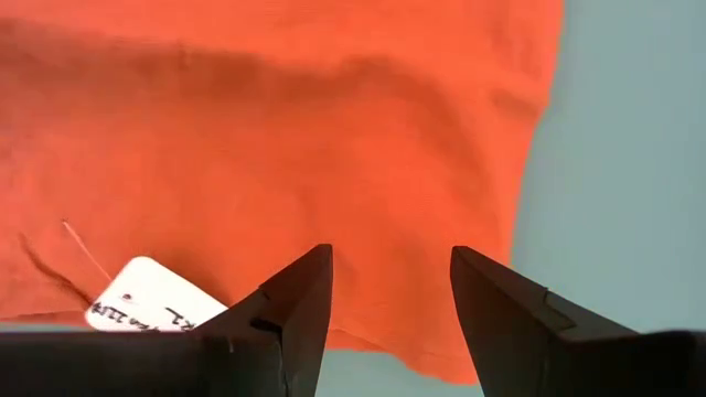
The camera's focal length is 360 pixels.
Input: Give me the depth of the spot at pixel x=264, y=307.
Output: 6.7 cm
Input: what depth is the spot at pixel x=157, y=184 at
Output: 14.6 cm
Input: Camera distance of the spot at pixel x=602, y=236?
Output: 16.5 cm
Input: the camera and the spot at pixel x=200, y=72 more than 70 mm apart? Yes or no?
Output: yes
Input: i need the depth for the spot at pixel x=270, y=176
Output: 14.8 cm
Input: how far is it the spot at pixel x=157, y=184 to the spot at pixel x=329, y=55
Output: 8.7 cm
